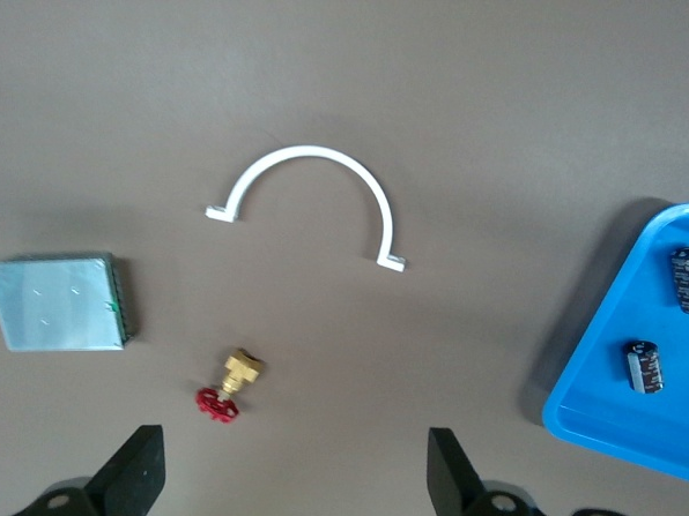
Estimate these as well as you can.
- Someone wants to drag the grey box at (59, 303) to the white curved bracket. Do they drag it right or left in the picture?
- Right
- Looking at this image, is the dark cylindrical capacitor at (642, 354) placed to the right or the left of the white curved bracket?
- Right
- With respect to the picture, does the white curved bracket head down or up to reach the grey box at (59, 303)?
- Down
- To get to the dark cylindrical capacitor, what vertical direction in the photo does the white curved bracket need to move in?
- Down
